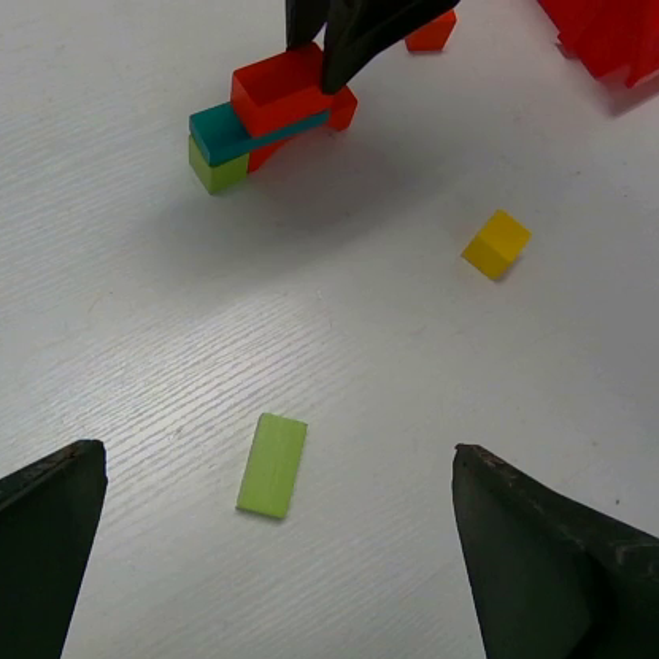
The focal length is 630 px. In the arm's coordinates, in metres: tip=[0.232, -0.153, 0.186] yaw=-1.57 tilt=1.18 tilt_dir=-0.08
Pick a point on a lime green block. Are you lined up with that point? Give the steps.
Lime green block: pixel (269, 480)
Spot straight below the gripper: (224, 517)
Gap right in the picture ≈ 0.021 m
Gap up in the picture ≈ 0.018 m
Picture right, in the arm's axes = (cos(yaw), sin(yaw)) = (cos(-1.57), sin(-1.57)) = (0.001, -1.000)
Picture up, in the arm's axes = (-sin(yaw), cos(yaw)) = (1.000, 0.001)
Move = gap right × picture right + gap up × picture up = 0.021 × (0.001, -1.000) + 0.018 × (1.000, 0.001) = (0.018, -0.021) m
Goal = tip + move = (0.232, -0.153) + (0.018, -0.021) = (0.250, -0.174) m
Distance to move = √(0.018² + (-0.021)²) = 0.028 m
Lined up (within 0.02 m)? 0.028 ≥ 0.02, so no
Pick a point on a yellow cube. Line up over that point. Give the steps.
Yellow cube: pixel (502, 238)
Spot straight below the gripper: (224, 517)
Gap right in the picture ≈ 0.150 m
Gap up in the picture ≈ 0.156 m
Picture right, in the arm's axes = (cos(yaw), sin(yaw)) = (cos(-1.57), sin(-1.57)) = (0.001, -1.000)
Picture up, in the arm's axes = (-sin(yaw), cos(yaw)) = (1.000, 0.001)
Move = gap right × picture right + gap up × picture up = 0.150 × (0.001, -1.000) + 0.156 × (1.000, 0.001) = (0.156, -0.150) m
Goal = tip + move = (0.232, -0.153) + (0.156, -0.150) = (0.388, -0.303) m
Distance to move = √(0.156² + (-0.150)²) = 0.216 m
Lined up already (within 0.02 m)? 0.216 ≥ 0.02, so no
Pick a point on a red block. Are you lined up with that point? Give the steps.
Red block: pixel (275, 91)
Spot straight below the gripper: (224, 517)
Gap right in the picture ≈ 0.013 m
Gap up in the picture ≈ 0.206 m
Picture right, in the arm's axes = (cos(yaw), sin(yaw)) = (cos(-1.57), sin(-1.57)) = (0.001, -1.000)
Picture up, in the arm's axes = (-sin(yaw), cos(yaw)) = (1.000, 0.001)
Move = gap right × picture right + gap up × picture up = 0.013 × (0.001, -1.000) + 0.206 × (1.000, 0.001) = (0.206, -0.013) m
Goal = tip + move = (0.232, -0.153) + (0.206, -0.013) = (0.438, -0.166) m
Distance to move = √(0.206² + (-0.013)²) = 0.206 m
Lined up (within 0.02 m)? 0.206 ≥ 0.02, so no
